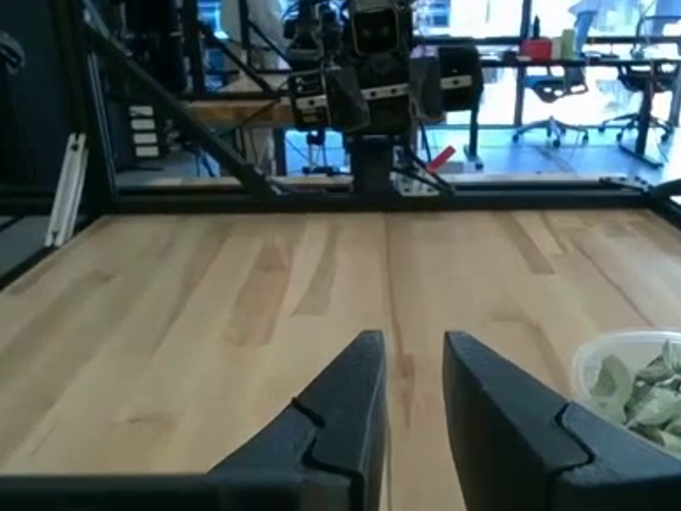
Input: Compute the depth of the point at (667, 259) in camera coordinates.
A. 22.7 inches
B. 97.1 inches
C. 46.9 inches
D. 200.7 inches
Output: A
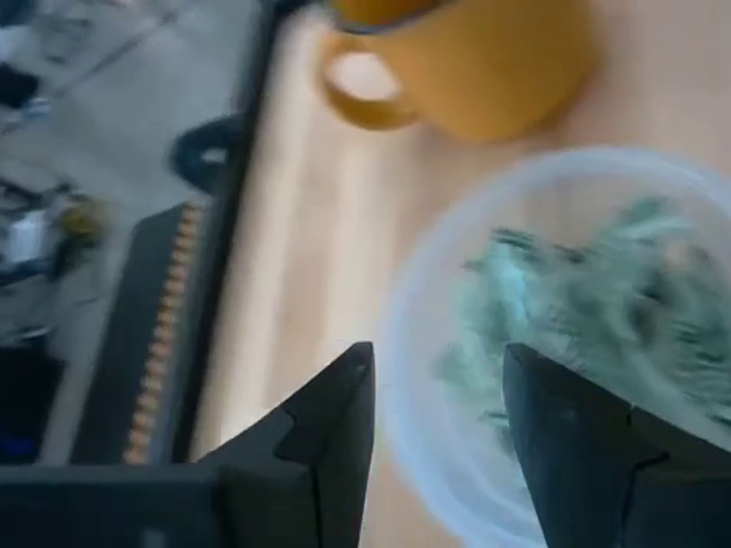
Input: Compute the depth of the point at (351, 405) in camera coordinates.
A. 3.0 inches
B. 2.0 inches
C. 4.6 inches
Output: A
